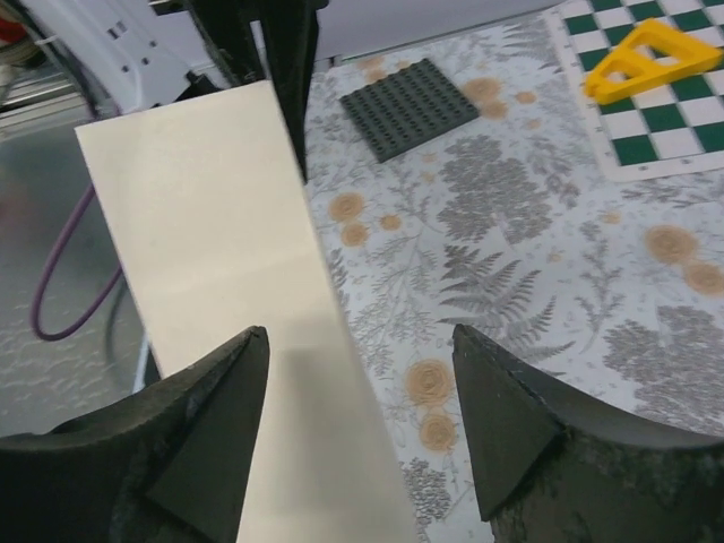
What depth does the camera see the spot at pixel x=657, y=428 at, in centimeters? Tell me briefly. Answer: From the viewpoint of this photo, the spot at pixel x=657, y=428 is 7.2 cm away.
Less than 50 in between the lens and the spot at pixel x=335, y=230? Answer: yes
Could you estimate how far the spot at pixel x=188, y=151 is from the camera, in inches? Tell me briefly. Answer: From the viewpoint of this photo, the spot at pixel x=188, y=151 is 6.7 in away.
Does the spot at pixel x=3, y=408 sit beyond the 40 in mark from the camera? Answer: no
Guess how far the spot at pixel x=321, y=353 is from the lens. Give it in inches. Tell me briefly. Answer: The spot at pixel x=321, y=353 lies at roughly 6.6 in from the camera.
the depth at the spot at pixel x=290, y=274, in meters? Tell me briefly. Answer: The spot at pixel x=290, y=274 appears at a camera distance of 0.169 m.
